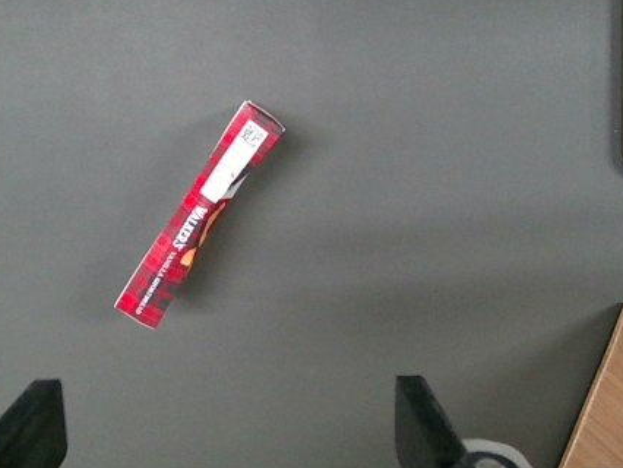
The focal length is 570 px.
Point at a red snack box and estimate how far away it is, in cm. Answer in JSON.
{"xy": [201, 215], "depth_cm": 49.5}
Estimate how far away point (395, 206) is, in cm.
56.8
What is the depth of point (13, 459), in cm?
11.3
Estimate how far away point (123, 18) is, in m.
0.54
